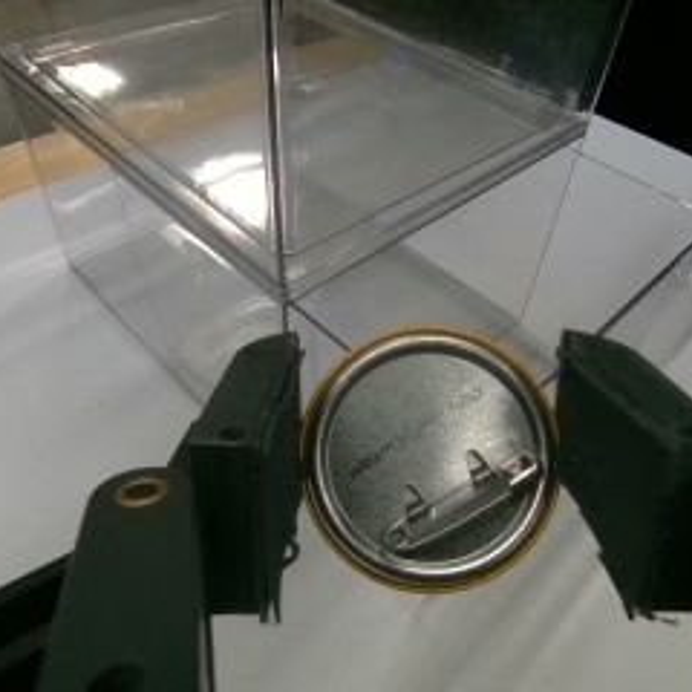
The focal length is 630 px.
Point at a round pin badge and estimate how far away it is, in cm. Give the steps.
Pixel: (431, 459)
Edges: (426, 330), (436, 589)
Size in the image = √((436 − 426)² + (589 − 330)²) = 259 px
Actual size ≈ 4.1 cm
Distance from the camera = focal length × actual size / size in the image = 630 × 4.1 / 259 = 10.0 cm
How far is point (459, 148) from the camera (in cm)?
19.6
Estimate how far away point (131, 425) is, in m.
0.27
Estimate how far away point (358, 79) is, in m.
0.14
